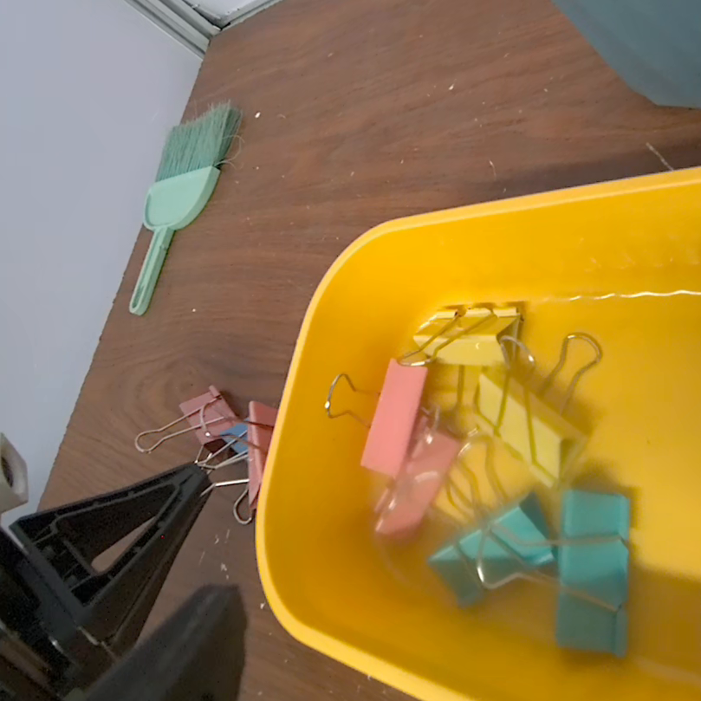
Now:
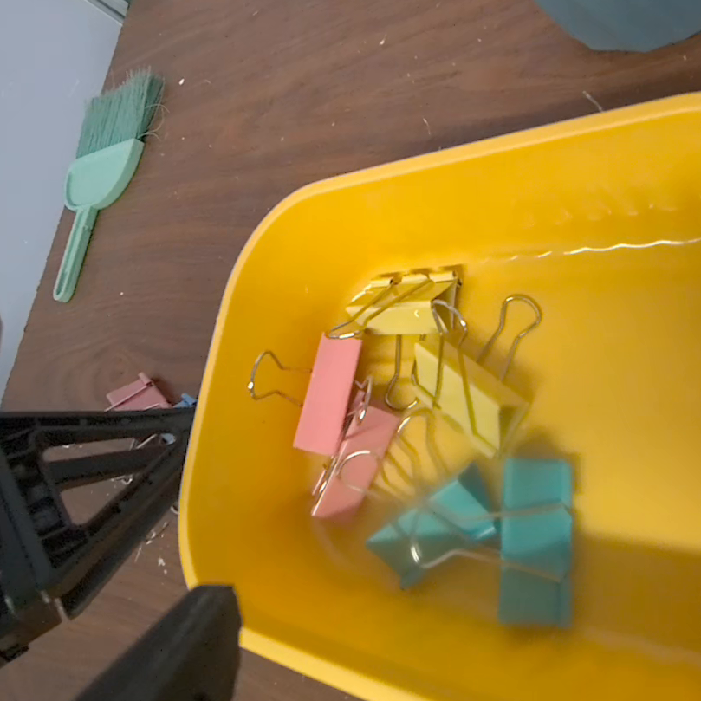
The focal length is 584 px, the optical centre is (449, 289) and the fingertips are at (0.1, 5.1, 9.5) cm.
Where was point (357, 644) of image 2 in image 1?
[414, 651]
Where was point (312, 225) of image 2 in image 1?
[384, 260]
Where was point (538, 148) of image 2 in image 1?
[603, 201]
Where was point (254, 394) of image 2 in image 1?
[329, 413]
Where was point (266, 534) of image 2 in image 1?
[331, 546]
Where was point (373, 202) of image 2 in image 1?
[441, 241]
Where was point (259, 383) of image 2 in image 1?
[334, 403]
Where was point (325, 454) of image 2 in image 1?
[388, 474]
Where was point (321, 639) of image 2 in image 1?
[380, 644]
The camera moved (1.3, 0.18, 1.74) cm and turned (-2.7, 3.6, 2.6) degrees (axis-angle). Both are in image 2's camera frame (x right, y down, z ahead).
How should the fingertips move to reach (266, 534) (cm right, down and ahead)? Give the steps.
In image 1: (331, 546)
Lens distortion: small
With the camera's turn undone = (331, 546) rotated by (2.7, -3.6, -2.6) degrees = (306, 523)
Parallax in x = 306 − 266 = 40 px
Pixels from centre = 306 − 449 = -143 px
Depth = (focal length × move right − pixels from centre × move ahead) / parallax = (584 × 1.3 − (-143) × 1.74) / 40 = (759.2 − (-248.82)) / 40 = 1008.02 / 40 = 25.2 cm
Right of the camera ≈ -8.0 cm
Down from the camera ≈ 9.9 cm
Offset = (right, down, depth) − fingertips = (-8.0, 9.9, 25.2) − (0.1, 5.1, 9.5) = (-8.1, 4.8, 15.7) cm
If I closed now, would that point be between the fingertips? no
